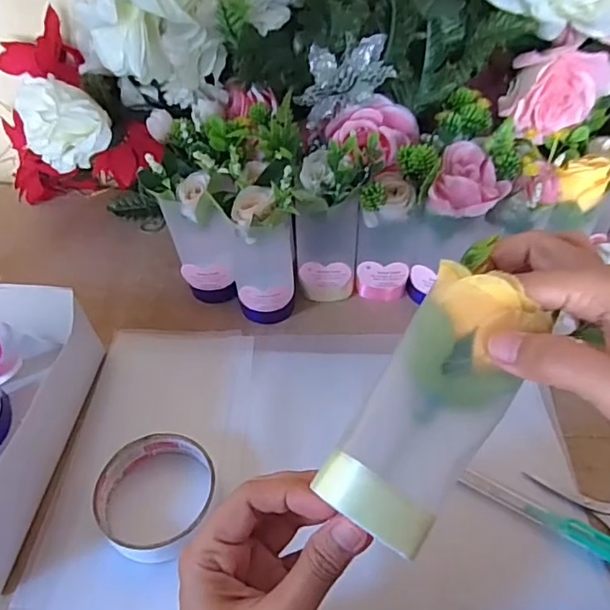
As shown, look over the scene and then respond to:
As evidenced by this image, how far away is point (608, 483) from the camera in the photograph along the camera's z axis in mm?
377

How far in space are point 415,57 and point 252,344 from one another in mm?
280

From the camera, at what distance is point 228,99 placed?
0.49 meters

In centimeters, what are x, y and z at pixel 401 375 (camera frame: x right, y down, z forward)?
(4.4, 3.2, 24.0)

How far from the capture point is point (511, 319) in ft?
0.78

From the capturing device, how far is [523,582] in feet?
1.09

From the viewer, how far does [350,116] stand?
1.485 feet

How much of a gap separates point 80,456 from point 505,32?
43.4 cm

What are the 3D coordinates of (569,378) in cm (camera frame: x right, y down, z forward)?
(10.2, 2.8, 20.6)

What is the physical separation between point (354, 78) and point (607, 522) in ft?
1.29

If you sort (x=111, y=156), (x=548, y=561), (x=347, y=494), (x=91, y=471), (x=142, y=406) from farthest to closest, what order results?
1. (x=111, y=156)
2. (x=142, y=406)
3. (x=91, y=471)
4. (x=548, y=561)
5. (x=347, y=494)

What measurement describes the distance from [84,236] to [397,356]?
460mm

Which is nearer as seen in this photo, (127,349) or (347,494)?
(347,494)

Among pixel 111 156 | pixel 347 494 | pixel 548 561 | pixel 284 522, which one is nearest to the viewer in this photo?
pixel 347 494

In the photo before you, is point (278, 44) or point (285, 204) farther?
point (278, 44)

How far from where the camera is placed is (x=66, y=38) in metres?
0.52

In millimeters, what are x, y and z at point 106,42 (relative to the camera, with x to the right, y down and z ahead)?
(-171, -227, 458)

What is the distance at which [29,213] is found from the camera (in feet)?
2.02

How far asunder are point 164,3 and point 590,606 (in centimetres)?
51.5

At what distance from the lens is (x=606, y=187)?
43.1 centimetres

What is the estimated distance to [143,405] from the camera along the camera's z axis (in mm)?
424

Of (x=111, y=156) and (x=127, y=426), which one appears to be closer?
(x=127, y=426)

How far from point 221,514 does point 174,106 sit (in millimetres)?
381
